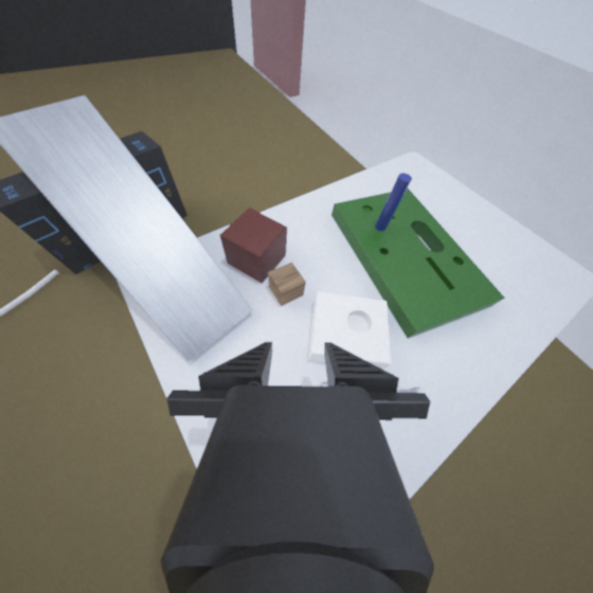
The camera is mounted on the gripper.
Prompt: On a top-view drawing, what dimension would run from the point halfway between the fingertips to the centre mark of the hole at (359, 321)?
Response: 6 cm

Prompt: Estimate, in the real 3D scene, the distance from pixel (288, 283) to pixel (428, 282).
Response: 13 cm

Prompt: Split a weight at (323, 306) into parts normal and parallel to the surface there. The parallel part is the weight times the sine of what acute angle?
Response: 0 deg

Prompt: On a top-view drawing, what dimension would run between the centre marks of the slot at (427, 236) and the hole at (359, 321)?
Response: 13 cm

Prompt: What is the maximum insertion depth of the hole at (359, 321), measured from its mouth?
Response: 1 cm

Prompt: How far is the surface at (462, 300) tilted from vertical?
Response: 90 deg

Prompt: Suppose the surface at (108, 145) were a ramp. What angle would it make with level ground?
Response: 29 deg

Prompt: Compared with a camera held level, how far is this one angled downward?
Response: 60 deg

